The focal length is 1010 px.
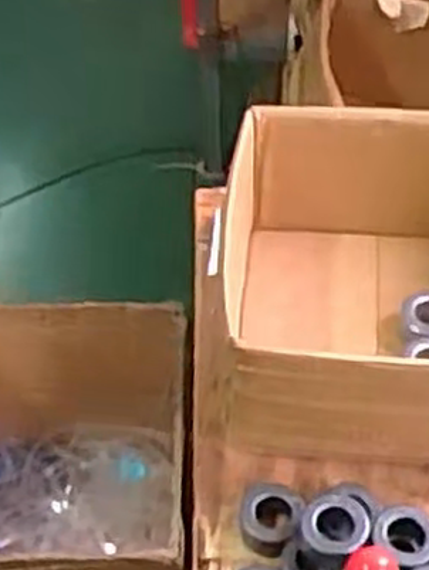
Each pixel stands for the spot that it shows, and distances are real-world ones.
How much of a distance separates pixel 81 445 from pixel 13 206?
1029 mm

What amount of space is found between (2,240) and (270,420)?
52.12 inches

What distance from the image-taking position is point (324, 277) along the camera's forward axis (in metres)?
1.156

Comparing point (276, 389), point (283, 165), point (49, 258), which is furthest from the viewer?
point (49, 258)

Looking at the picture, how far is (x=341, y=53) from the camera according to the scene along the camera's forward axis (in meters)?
1.511

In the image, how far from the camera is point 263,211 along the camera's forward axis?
3.846 feet

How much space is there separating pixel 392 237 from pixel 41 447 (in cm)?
50.6

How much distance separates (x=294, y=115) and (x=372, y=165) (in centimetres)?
10.3

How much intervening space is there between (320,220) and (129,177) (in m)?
1.070

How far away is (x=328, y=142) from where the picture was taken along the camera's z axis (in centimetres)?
108.8

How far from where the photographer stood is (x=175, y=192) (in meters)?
2.194

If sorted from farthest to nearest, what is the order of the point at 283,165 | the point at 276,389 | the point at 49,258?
the point at 49,258 → the point at 283,165 → the point at 276,389

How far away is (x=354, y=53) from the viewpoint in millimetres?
1515

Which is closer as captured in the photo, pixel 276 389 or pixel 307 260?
pixel 276 389

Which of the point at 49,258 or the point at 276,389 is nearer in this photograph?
the point at 276,389

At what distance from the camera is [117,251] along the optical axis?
7.149 ft

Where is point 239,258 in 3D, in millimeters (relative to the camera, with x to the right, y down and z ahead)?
(29, -29, 1172)

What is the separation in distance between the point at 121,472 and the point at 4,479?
0.534ft

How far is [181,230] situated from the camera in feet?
7.123

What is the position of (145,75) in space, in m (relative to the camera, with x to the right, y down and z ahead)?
(-0.166, -0.509, 2.584)

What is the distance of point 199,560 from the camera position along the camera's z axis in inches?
36.46

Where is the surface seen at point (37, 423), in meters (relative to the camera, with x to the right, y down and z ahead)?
(-0.221, 0.174, 1.265)

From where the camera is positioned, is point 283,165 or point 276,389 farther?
point 283,165
